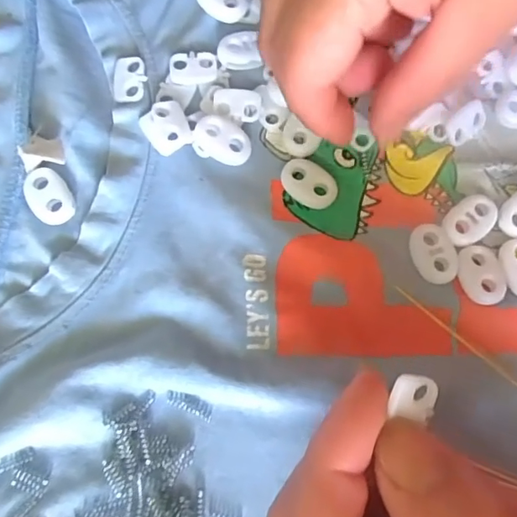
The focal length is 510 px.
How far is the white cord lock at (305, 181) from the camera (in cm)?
19.1
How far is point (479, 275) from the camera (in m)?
0.18
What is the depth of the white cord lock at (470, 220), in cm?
18.8
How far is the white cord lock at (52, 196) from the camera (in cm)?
18.8
